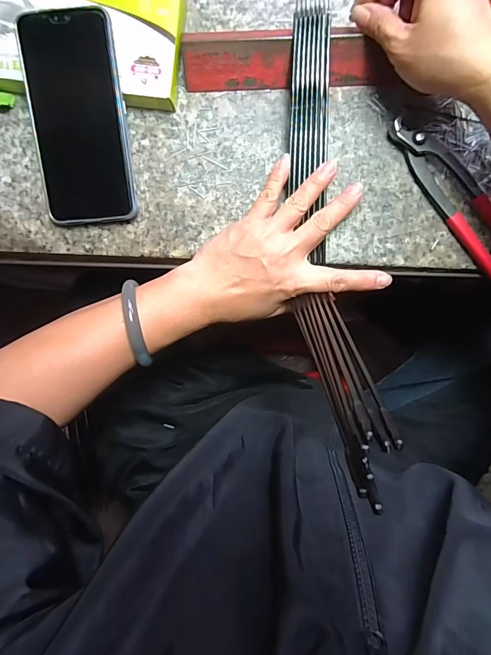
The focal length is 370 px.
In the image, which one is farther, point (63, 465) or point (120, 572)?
point (63, 465)

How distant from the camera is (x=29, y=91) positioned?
0.288 metres

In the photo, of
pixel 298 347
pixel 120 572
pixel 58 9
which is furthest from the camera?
pixel 298 347

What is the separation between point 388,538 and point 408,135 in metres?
0.302

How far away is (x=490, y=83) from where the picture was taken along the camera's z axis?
0.754ft

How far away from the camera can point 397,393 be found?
0.518m

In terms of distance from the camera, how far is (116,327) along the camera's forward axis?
0.896 feet

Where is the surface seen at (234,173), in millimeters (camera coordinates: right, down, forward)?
(-9, -135, 316)

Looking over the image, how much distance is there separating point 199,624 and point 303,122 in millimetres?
343

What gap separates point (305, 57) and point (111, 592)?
0.373 meters

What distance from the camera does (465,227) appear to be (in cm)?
30.9

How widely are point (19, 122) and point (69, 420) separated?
0.850ft

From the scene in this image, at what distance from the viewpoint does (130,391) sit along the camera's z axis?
17.66 inches

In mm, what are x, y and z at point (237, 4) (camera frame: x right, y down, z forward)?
(-7, -282, 309)

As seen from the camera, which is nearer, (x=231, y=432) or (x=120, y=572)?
(x=120, y=572)

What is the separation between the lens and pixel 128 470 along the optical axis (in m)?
0.460

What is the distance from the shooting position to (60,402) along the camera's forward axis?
270 millimetres

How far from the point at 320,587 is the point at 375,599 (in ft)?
0.096

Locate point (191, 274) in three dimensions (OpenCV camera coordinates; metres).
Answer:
(-0.043, -0.043, 0.293)

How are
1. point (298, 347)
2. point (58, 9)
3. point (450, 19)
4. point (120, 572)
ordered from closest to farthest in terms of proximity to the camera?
point (120, 572) → point (450, 19) → point (58, 9) → point (298, 347)

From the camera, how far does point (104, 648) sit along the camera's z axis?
6.60 inches

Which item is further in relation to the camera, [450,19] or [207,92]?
[207,92]

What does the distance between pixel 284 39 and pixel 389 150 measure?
12.6 cm
